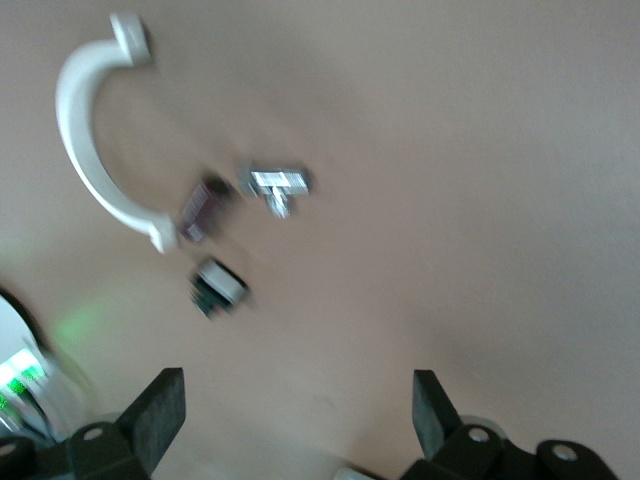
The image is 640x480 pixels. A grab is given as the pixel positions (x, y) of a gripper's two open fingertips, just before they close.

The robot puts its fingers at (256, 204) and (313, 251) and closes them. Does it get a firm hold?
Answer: No

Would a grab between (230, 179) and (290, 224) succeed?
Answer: No

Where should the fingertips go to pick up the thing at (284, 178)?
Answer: [[265, 142], [293, 229]]

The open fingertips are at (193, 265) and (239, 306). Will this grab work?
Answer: Yes

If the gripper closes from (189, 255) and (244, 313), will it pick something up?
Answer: Yes

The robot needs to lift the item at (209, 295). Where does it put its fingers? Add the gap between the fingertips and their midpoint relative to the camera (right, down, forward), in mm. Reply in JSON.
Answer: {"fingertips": [[191, 264], [240, 308]], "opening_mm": 69, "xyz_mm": [-112, 44, 404]}

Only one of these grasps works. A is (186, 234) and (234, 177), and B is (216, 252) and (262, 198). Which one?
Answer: A

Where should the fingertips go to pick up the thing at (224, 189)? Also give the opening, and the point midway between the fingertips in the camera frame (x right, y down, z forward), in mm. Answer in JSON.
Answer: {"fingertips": [[188, 190], [229, 225]], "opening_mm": 50, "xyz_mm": [-107, -34, 363]}

